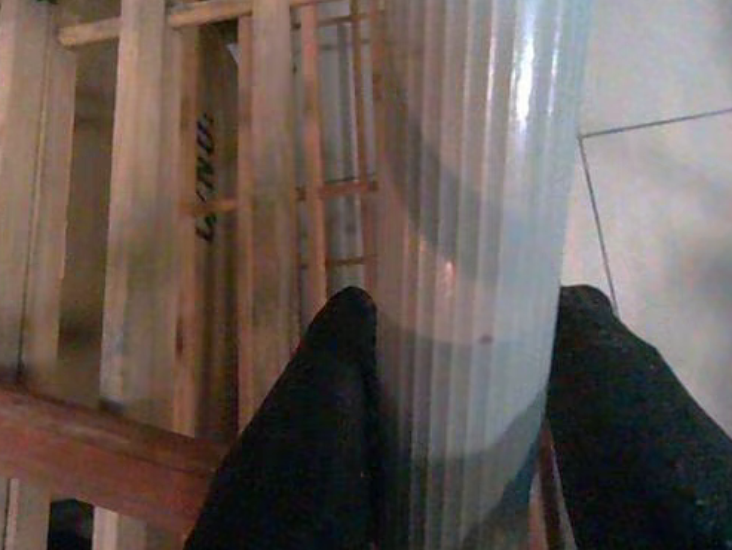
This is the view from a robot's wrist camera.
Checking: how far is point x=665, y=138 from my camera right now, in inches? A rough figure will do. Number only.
23
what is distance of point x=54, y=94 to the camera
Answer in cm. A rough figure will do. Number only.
21
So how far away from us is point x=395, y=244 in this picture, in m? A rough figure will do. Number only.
0.07
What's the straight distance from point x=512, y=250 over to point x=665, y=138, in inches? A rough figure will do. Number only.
24
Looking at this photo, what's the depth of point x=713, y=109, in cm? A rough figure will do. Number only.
59
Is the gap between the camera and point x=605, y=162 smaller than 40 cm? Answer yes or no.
No
